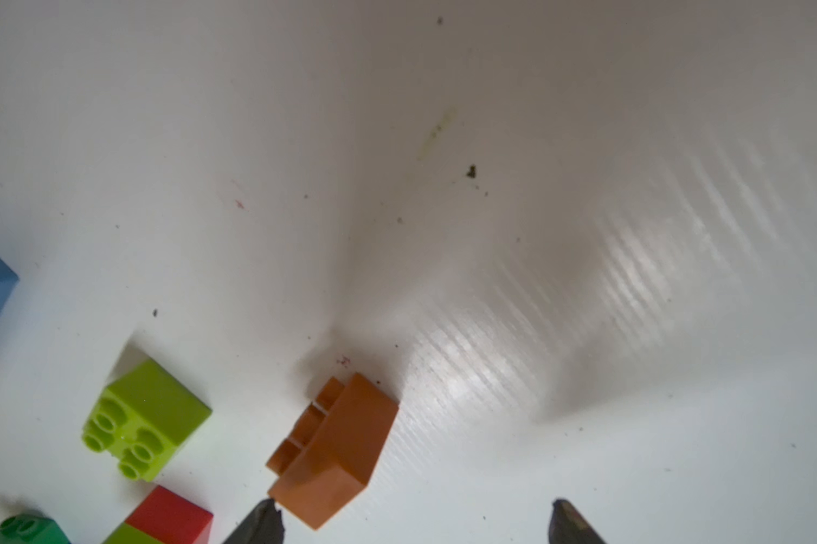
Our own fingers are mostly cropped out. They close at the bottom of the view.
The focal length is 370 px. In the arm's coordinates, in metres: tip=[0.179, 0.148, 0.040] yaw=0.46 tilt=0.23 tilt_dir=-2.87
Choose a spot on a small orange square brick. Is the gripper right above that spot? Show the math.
Small orange square brick: pixel (336, 451)
Going straight down, the gripper lands at: (437, 431)
Gap right in the image ≈ -0.024 m
Gap up in the image ≈ 0.012 m, ignoring height (the point only appears below the landing spot because of the viewpoint)
Image right, in the arm's axes = (cos(yaw), sin(yaw)) = (cos(0.46), sin(0.46)) = (0.896, 0.444)
Image up, in the arm's axes = (-sin(yaw), cos(yaw)) = (-0.444, 0.896)
Move = gap right × image right + gap up × image up = -0.024 × (0.896, 0.444) + 0.012 × (-0.444, 0.896) = (-0.027, 0.000) m
Goal = tip + move = (0.179, 0.148) + (-0.027, 0.000) = (0.152, 0.148) m
Length of the move = √((-0.027)² + 0.000²) = 0.027 m
Lined up (within 0.02 m)? 0.027 ≥ 0.02, so no
